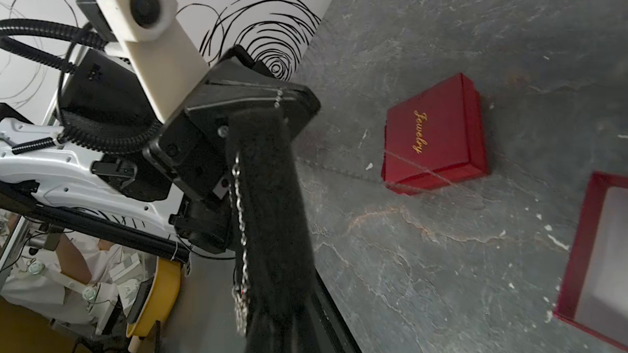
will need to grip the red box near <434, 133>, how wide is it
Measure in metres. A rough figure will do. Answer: 0.09 m
